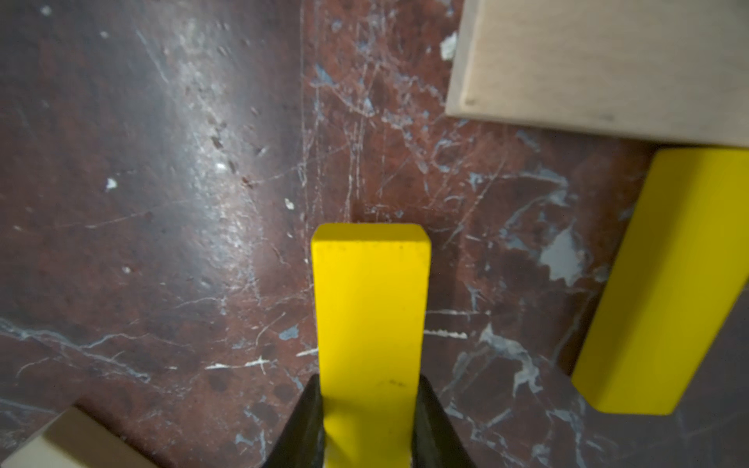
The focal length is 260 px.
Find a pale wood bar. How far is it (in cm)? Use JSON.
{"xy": [600, 65], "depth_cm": 6.4}
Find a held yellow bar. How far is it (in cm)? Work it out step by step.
Pixel: (371, 307)
Edges: (318, 345), (421, 345)
Size in pixels = 421 − 318 = 103 px
True size ≈ 2.8 cm
Depth = focal length × true size / size in pixels = 260 × 2.8 / 103 = 7.1 cm
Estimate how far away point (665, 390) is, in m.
0.096
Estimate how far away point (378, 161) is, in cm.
8.5
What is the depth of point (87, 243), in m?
0.094
